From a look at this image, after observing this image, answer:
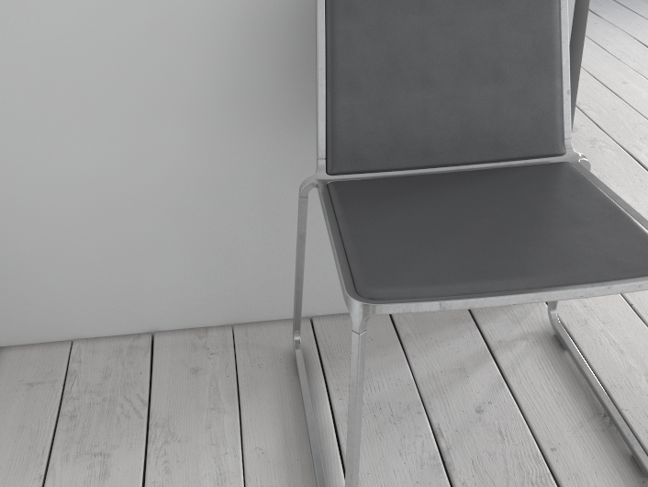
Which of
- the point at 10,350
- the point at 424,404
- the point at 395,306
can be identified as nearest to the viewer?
the point at 395,306

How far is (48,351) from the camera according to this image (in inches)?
67.7

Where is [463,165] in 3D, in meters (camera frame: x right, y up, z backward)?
(0.24, 0.14, -1.43)

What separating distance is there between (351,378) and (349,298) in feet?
0.40

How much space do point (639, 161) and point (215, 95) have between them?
1450 mm

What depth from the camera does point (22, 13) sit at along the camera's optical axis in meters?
1.38

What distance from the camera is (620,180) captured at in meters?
2.32

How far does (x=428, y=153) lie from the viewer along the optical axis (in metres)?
1.42

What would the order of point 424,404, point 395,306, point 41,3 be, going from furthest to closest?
1. point 424,404
2. point 41,3
3. point 395,306

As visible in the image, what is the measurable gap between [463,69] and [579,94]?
1.66 metres

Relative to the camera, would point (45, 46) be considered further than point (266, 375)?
No

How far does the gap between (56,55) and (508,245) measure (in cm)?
86

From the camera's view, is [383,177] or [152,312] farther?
[152,312]

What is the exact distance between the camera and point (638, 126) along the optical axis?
264 cm

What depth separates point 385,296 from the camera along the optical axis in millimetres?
1073

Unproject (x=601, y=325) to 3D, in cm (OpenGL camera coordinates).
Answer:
(59, -17, -176)

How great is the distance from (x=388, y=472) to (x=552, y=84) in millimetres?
723

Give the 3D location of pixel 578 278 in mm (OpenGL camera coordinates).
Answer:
(338, -46, -1100)

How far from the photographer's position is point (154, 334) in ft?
5.79

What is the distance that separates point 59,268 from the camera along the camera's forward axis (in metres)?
1.66

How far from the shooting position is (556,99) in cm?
142

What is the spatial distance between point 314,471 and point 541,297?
55cm

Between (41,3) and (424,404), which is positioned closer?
(41,3)
